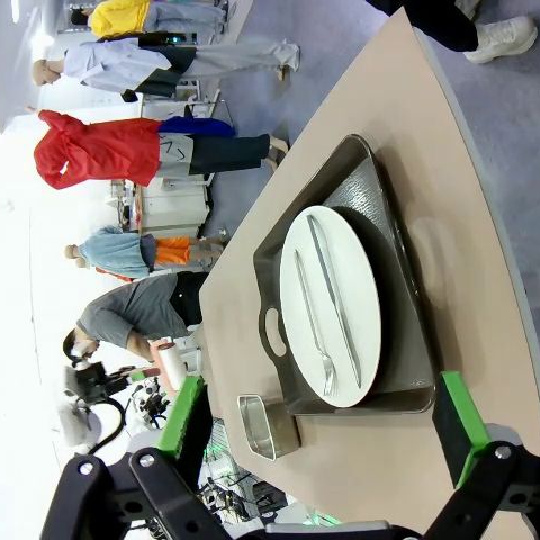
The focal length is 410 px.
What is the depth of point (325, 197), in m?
0.518
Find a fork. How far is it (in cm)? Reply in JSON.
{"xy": [331, 376], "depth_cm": 53.3}
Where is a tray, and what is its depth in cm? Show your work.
Pixel: (348, 185)
Edge pixels: (310, 181), (364, 415)
Span in the image = √((364 − 310)² + (415 − 181)²) = 240 px
Actual span ≈ 29.5 cm
Distance = focal length × actual span ÷ span in the image = 410 × 29.5 ÷ 240 = 50.4 cm
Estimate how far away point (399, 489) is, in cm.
44.5
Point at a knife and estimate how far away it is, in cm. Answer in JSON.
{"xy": [315, 227], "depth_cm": 51.8}
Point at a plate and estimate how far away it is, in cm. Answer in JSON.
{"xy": [353, 276], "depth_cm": 45.3}
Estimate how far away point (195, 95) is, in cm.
364.4
